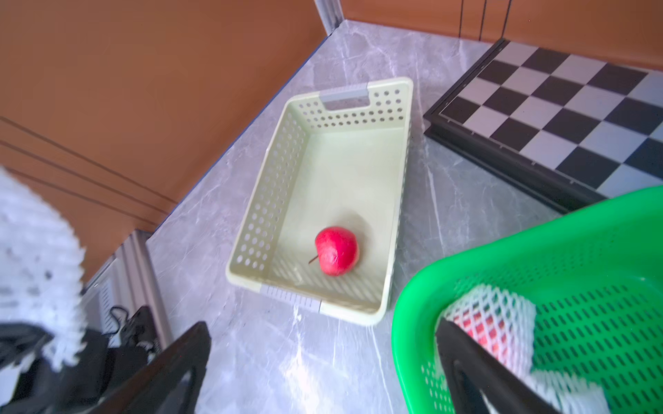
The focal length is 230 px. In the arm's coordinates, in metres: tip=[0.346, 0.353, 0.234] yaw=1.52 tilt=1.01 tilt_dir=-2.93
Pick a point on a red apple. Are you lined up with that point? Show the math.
Red apple: pixel (337, 246)
Spot straight below the gripper: (398, 337)
Error right in the picture ≈ -0.052 m
Error up in the picture ≈ 0.089 m
Picture right, in the arm's axes = (cos(yaw), sin(yaw)) = (cos(1.52), sin(1.52)) = (0.051, 0.999)
Picture up, in the arm's axes = (-sin(yaw), cos(yaw)) = (-0.999, 0.051)
Move = error right * picture right + error up * picture up = -0.052 * (0.051, 0.999) + 0.089 * (-0.999, 0.051) = (-0.092, -0.047) m
New position = tip + move = (0.346, 0.353) + (-0.092, -0.047) = (0.254, 0.306) m
Length of the move = sqrt((-0.092)^2 + (-0.047)^2) = 0.103 m
Lined up (within 0.02 m)? 0.103 >= 0.02, so no
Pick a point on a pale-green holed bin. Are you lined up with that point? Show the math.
Pale-green holed bin: pixel (332, 171)
Spot straight below the gripper: (398, 337)
Error right in the picture ≈ -0.076 m
Error up in the picture ≈ 0.234 m
Picture right, in the arm's axes = (cos(yaw), sin(yaw)) = (cos(1.52), sin(1.52)) = (0.051, 0.999)
Picture up, in the arm's axes = (-sin(yaw), cos(yaw)) = (-0.999, 0.051)
Move = error right * picture right + error up * picture up = -0.076 * (0.051, 0.999) + 0.234 * (-0.999, 0.051) = (-0.238, -0.064) m
New position = tip + move = (0.346, 0.353) + (-0.238, -0.064) = (0.108, 0.289) m
Length of the move = sqrt((-0.238)^2 + (-0.064)^2) = 0.246 m
Lined up (within 0.02 m)? 0.246 >= 0.02, so no
